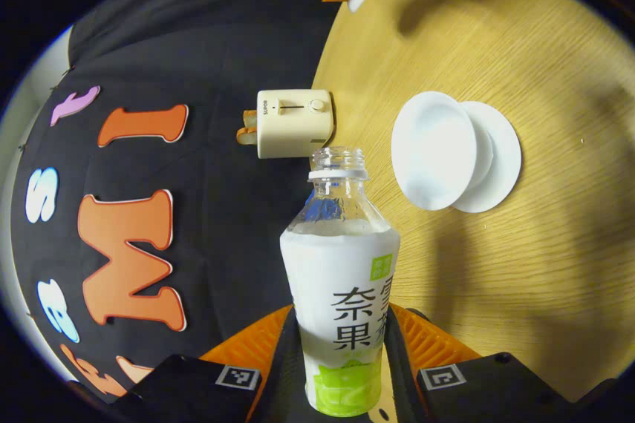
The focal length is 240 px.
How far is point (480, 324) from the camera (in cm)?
16.0
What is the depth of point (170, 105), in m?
0.461
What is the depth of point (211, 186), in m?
0.510
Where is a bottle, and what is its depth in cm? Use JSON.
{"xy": [340, 241], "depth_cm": 9.2}
